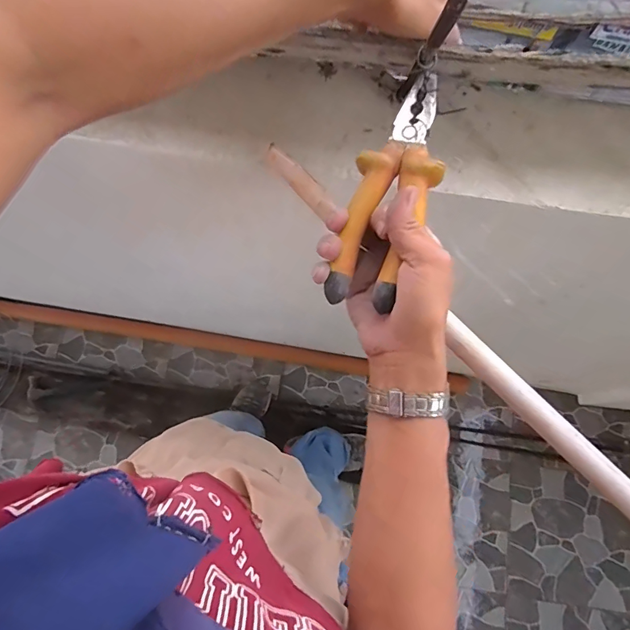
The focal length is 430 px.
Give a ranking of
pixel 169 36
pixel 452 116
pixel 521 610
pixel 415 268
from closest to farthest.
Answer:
pixel 169 36 → pixel 415 268 → pixel 452 116 → pixel 521 610

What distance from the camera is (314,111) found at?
18.56 inches

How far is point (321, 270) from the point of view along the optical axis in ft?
1.061

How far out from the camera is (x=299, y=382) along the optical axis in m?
1.354

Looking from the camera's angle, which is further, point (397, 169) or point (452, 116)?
point (452, 116)

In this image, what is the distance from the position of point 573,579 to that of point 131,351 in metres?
1.466

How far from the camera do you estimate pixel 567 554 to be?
1.160 m

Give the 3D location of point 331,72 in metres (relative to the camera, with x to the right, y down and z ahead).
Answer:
(0.018, -0.260, 0.468)

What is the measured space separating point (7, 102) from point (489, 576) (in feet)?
4.699

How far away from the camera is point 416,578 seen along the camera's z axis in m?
0.300

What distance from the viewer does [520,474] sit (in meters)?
1.243

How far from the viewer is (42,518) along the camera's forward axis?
0.157 meters

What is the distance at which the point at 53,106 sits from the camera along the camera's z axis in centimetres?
20.1

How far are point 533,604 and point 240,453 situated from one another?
112.7 centimetres

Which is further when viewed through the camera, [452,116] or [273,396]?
[273,396]

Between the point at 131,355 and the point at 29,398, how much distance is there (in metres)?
0.319

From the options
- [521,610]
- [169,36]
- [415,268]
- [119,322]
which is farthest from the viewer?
[119,322]

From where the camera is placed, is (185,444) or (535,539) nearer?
(185,444)

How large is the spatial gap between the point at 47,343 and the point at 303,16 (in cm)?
140.5

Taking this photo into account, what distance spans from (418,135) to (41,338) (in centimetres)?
142.5

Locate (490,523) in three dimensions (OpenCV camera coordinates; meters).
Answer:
(0.507, 0.607, 1.221)

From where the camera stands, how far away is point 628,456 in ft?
3.973

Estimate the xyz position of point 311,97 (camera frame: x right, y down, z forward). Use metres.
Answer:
(-0.004, -0.237, 0.474)
